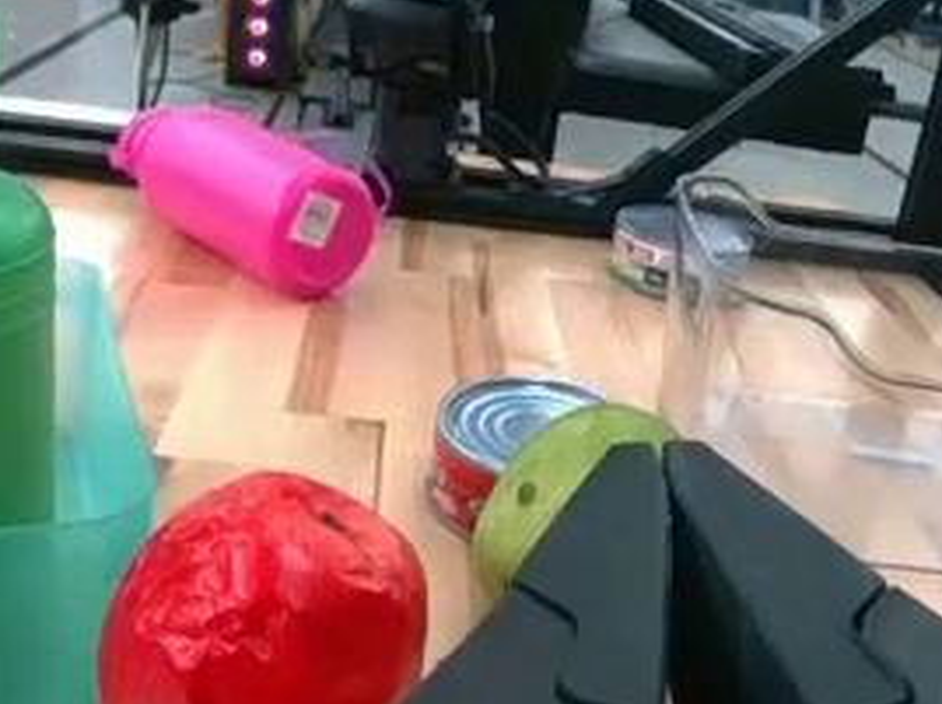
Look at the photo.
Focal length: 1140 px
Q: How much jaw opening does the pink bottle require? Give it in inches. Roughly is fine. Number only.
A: 3
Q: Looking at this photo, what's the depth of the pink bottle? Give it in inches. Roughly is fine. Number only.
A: 23
